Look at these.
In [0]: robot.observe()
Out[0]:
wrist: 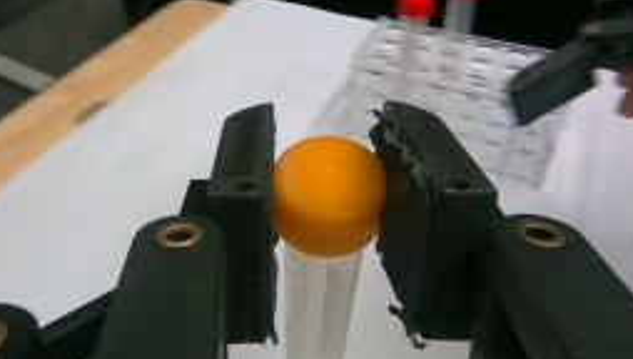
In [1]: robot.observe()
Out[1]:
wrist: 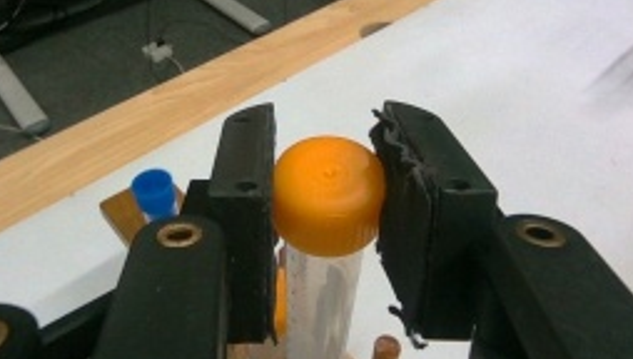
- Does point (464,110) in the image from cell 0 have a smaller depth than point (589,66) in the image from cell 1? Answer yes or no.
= yes
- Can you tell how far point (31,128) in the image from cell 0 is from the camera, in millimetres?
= 487
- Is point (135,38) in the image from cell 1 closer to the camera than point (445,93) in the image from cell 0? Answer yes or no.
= no
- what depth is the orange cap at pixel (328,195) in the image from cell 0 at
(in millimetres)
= 91
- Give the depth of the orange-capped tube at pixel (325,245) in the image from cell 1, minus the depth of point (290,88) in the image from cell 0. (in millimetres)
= -411
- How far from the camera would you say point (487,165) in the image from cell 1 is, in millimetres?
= 400
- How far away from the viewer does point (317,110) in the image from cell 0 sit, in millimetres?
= 479
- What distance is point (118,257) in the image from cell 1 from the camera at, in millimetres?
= 335
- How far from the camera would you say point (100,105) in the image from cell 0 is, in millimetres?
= 513
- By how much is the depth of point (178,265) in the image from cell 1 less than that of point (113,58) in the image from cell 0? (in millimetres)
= 510
